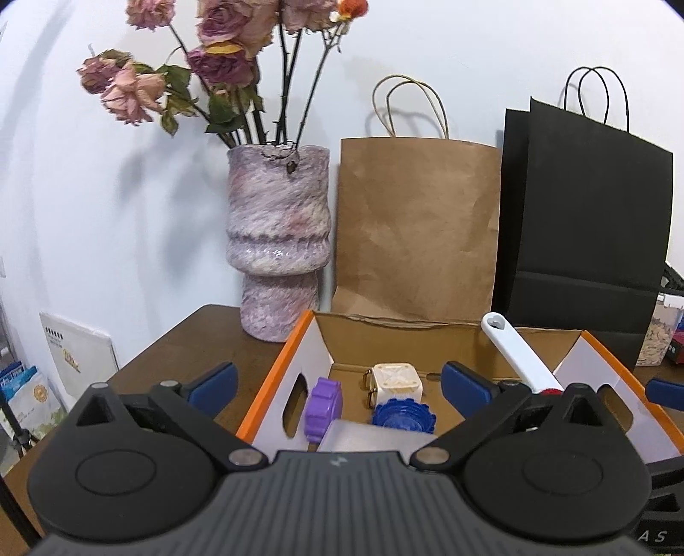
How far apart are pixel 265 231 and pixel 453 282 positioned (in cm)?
22.7

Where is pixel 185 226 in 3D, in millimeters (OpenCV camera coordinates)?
(-271, -104, 503)

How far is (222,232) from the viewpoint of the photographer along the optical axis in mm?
493

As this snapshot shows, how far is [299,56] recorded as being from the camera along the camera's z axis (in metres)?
0.38

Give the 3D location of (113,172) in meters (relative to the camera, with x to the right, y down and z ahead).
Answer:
(-0.460, -0.230, 0.496)

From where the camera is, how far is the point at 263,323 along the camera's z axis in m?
0.39

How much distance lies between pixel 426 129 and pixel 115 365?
2.827 feet

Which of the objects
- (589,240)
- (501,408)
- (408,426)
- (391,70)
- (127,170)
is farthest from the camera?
(127,170)

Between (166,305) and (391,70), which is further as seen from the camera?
(166,305)

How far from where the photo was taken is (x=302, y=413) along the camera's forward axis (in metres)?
0.23

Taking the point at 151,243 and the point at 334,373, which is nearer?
the point at 334,373

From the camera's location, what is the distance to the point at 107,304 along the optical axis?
604 mm

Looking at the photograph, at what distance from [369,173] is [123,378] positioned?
38.7 cm

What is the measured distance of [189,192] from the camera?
0.48m

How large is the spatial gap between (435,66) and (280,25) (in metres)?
0.24

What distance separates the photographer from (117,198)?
513 mm

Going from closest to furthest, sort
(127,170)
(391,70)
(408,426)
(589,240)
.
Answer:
(408,426) → (589,240) → (391,70) → (127,170)

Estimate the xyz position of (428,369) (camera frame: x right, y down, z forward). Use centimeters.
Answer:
(9.9, 9.4, 34.0)

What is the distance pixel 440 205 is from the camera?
35.8cm

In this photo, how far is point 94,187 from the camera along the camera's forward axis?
0.52 m

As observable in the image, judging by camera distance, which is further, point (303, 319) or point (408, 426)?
point (303, 319)

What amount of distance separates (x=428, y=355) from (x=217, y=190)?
399 mm

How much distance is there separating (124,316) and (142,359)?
366 mm
